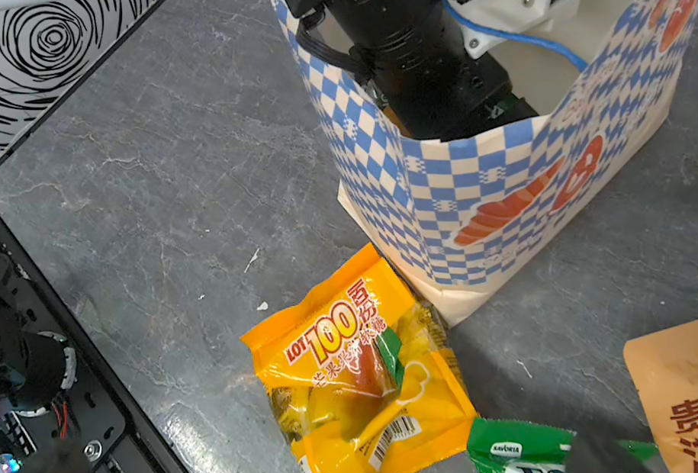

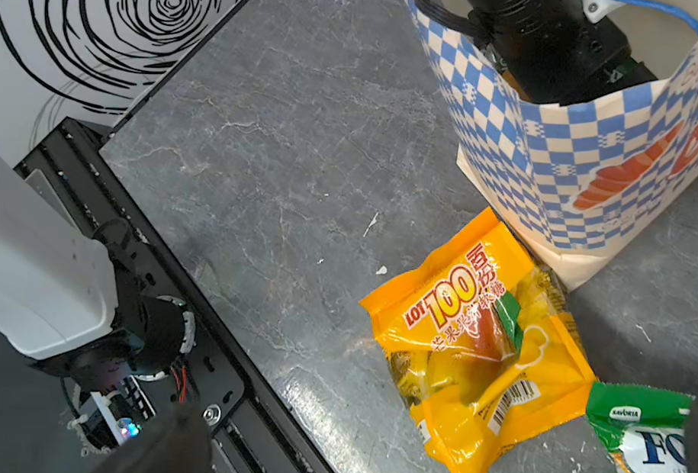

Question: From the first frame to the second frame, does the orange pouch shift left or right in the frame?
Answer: right

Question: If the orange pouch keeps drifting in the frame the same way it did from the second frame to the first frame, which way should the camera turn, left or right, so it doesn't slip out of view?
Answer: left

